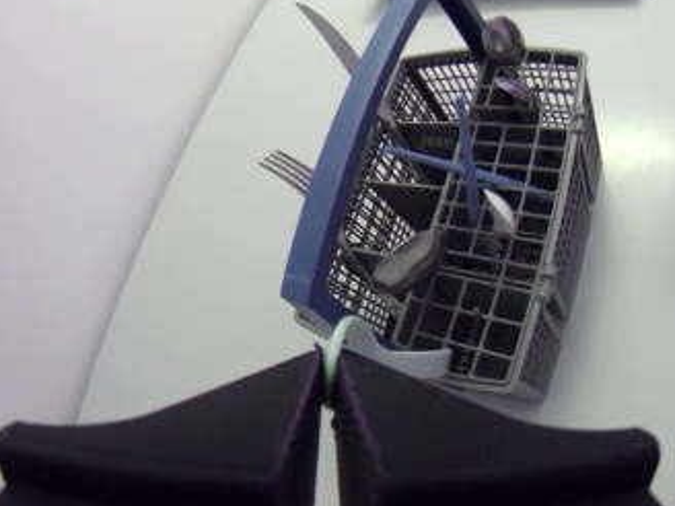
Depth of pixel x=40, y=179 from the viewer (cm)? Format: JSON
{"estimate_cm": 55.5}

Tell me if pixel x=359, y=29 is beyond 80 centimeters from the camera. Format: JSON
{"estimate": false}

Which one is more distant from the lens: pixel x=29, y=200 or pixel x=505, y=383? Format: JSON
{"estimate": "pixel x=29, y=200"}

Check whether the distance from the camera to pixel x=634, y=128 is below 80 centimeters. Format: JSON
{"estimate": true}

Check: pixel x=566, y=169 nearer than 10 centimeters to camera? Format: JSON
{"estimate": false}

Please determine how far apart pixel x=289, y=17 and pixel x=29, y=200 are. Measure in cm. Format: JSON
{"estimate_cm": 50.7}

How far does the camera sit from pixel x=289, y=17 (cm)? Format: JSON
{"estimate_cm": 71.4}

